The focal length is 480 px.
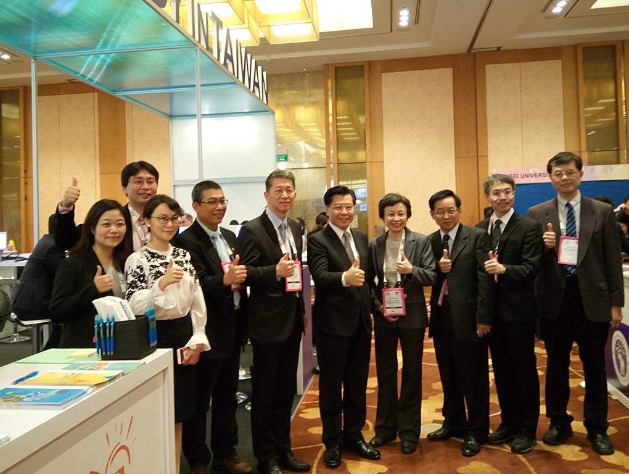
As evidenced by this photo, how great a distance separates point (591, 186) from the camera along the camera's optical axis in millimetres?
8156

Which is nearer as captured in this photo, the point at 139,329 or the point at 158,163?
the point at 139,329

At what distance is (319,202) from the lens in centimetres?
965

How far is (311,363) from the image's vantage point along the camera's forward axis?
444cm

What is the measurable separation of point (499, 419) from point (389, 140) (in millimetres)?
6755

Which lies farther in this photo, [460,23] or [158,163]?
[158,163]

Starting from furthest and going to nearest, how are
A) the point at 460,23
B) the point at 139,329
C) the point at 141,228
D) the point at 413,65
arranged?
the point at 413,65 > the point at 460,23 > the point at 141,228 > the point at 139,329

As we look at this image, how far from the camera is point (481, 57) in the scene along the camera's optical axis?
352 inches

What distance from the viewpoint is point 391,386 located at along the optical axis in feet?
9.41

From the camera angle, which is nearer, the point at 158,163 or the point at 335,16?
the point at 335,16

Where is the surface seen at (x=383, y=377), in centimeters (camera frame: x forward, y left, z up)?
(286, -41, -83)

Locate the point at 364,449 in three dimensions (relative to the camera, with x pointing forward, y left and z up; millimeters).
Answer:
(2758, -287, -1208)

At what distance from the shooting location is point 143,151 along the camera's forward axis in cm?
997

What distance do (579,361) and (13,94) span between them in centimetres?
1083

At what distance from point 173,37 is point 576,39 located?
7.94 m

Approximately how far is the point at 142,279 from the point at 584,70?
919cm

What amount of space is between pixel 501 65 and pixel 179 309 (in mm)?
8674

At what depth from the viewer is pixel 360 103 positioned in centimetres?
932

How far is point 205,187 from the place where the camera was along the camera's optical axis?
2.56 metres

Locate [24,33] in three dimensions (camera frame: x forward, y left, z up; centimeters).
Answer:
(295, 177, 124)

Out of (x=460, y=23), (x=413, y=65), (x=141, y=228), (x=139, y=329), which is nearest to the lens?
(x=139, y=329)

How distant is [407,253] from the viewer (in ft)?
9.28

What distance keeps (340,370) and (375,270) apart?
24.1 inches
